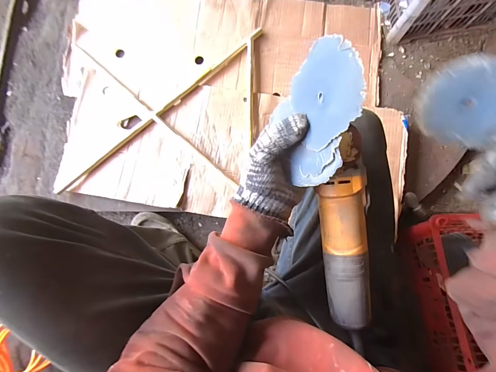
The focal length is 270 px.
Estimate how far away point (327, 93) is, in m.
0.25
